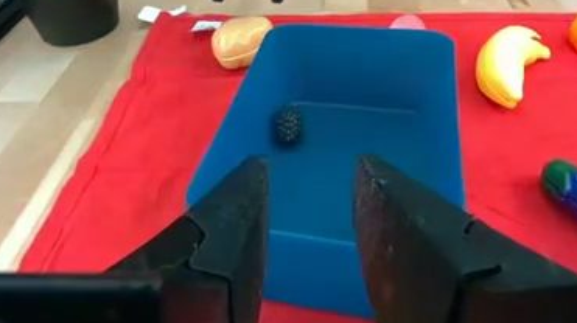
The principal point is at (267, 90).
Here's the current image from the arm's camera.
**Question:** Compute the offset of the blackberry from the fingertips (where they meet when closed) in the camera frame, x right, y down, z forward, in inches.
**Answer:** (0.2, 0.0, 9.4)

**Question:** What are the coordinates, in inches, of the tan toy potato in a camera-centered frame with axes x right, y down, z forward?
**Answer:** (-1.0, -1.7, 16.9)

